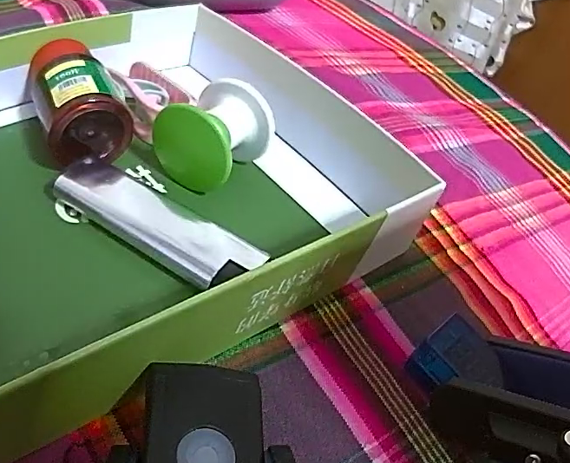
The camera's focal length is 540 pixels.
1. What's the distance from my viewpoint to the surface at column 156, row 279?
0.156 meters
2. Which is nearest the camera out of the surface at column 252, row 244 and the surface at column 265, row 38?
the surface at column 252, row 244
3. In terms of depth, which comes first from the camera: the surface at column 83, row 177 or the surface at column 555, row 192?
the surface at column 83, row 177
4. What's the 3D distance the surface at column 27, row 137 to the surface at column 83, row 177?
0.044 meters
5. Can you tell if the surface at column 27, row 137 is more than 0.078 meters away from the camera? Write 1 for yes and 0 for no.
1
